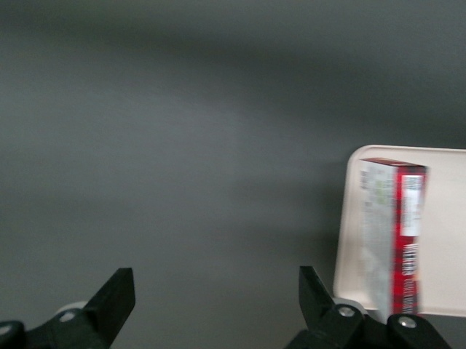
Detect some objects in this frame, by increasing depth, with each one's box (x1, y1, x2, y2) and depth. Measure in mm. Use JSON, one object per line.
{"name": "red and white box", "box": [360, 158, 427, 319], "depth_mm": 320}
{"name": "white plastic tray", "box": [334, 145, 466, 316], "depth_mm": 438}

